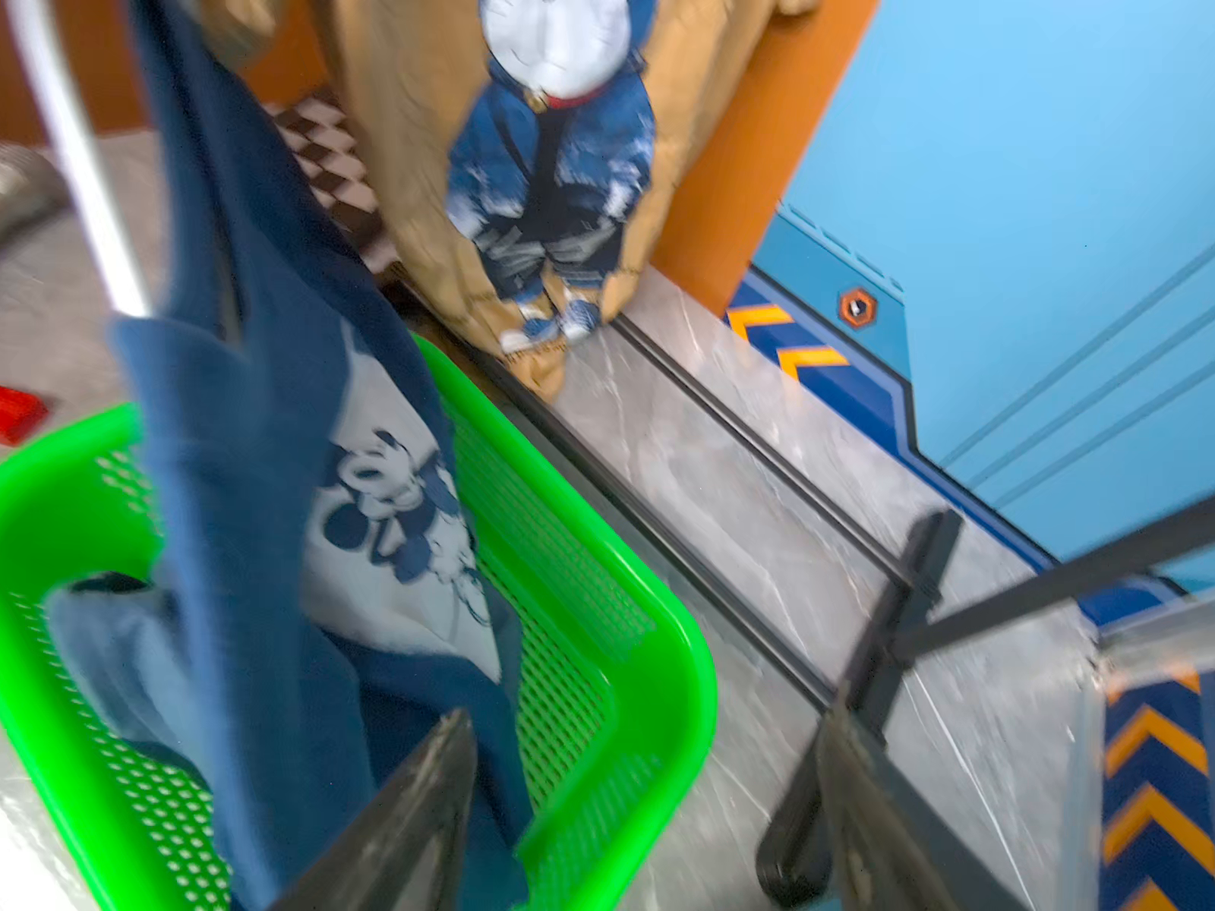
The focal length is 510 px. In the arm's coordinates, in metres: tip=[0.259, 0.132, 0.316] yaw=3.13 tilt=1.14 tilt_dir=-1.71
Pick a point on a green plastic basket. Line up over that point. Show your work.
Green plastic basket: at (686, 671)
Where the gripper would land: (526, 822)
Offset right in the image ~ 0.085 m
Offset up in the image ~ 0.073 m
Image right, in the arm's axes = (cos(yaw), sin(yaw)) = (cos(3.13), sin(3.13)) = (-1.000, 0.012)
Image up, in the arm's axes = (-sin(yaw), cos(yaw)) = (-0.012, -1.000)
Move = offset right * image right + offset up * image up = 0.085 * (-1.000, 0.012) + 0.073 * (-0.012, -1.000) = (-0.086, -0.072) m
Target = tip + move = (0.259, 0.132) + (-0.086, -0.072) = (0.173, 0.060) m
Distance to move = sqrt((-0.086)**2 + (-0.072)**2) = 0.112 m
Lined up before the move (within 0.02 m)? 0.112 >= 0.02, so no
